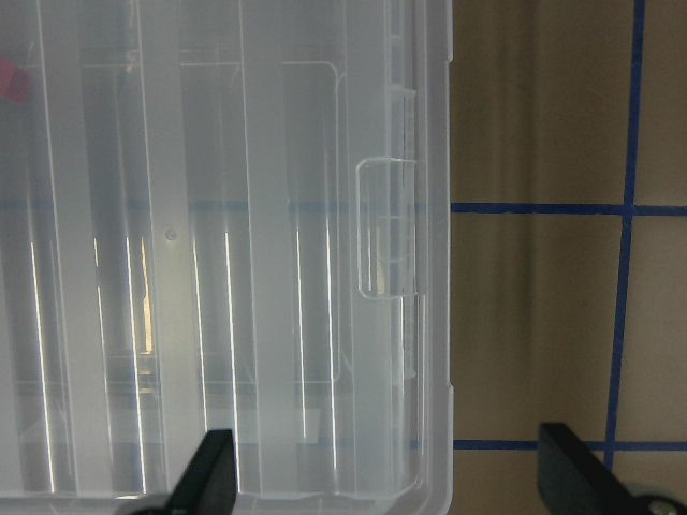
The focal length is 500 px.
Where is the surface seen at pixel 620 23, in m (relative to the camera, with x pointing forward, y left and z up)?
(0.462, -0.256, 0.218)

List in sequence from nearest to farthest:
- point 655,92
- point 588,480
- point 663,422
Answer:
point 588,480 < point 655,92 < point 663,422

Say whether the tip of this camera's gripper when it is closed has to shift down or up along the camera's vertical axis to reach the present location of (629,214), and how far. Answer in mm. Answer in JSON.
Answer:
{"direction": "up", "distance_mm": 100}

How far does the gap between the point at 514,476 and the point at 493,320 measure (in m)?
0.166

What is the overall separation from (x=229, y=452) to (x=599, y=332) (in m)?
0.454

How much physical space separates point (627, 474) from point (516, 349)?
0.178 meters

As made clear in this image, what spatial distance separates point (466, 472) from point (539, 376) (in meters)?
0.124

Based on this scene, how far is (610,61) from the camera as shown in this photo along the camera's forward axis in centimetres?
46.6

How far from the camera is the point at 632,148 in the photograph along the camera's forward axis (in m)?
0.474

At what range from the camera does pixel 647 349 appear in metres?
0.494

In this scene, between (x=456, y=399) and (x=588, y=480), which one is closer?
(x=588, y=480)

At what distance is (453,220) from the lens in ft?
1.583

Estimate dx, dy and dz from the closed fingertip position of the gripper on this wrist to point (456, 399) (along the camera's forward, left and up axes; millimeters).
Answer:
(341, -100, -85)

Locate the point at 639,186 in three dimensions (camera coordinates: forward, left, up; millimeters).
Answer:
(478, -281, 69)

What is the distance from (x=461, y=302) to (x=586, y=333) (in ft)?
0.422

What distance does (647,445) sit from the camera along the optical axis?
505 mm

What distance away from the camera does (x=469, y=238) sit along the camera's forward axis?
0.484m

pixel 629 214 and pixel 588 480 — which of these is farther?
pixel 629 214

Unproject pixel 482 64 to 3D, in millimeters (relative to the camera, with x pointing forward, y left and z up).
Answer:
(467, -128, 180)

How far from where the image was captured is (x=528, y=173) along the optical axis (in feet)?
1.566

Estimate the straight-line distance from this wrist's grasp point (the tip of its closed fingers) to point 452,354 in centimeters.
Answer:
35.1

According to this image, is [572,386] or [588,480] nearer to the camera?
[588,480]

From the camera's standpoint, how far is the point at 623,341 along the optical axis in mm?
494

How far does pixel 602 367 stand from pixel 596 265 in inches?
4.06

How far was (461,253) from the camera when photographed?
1.594 feet

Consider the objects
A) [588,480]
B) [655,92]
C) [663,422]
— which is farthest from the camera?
[663,422]

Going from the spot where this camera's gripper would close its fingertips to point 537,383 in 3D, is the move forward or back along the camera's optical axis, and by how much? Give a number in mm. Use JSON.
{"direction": "forward", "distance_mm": 339}
